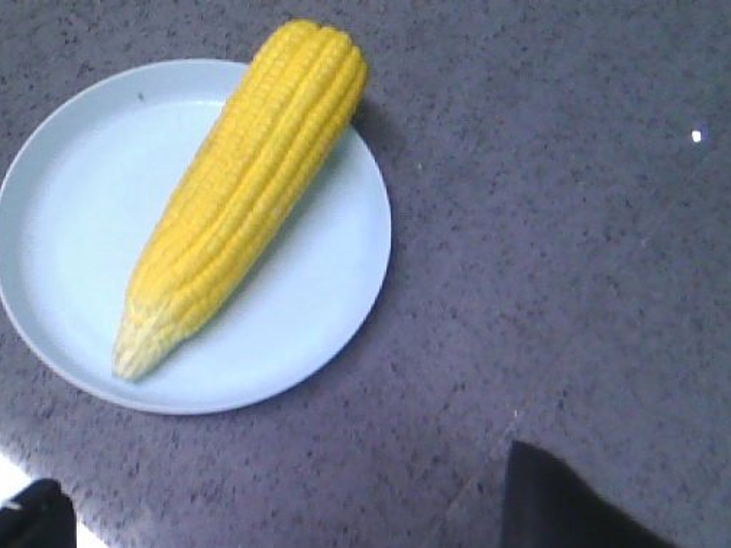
Q: To bring the plate at (90, 181) to the corn, is the motion to the right or to the left in the image?
A: right
Q: To avoid the corn, does the gripper need to move down or up in the image?
A: down
Q: Does a forward translation of 100 millimetres leave the gripper's fingertips short of the point level with the plate at (90, 181)?
A: Yep.
